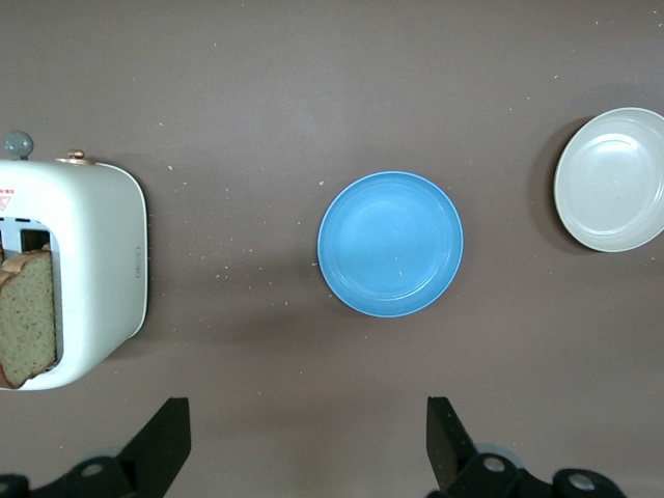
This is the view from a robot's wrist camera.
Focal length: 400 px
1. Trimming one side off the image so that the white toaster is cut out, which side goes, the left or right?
Left
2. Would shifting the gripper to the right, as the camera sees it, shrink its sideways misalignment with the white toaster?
No
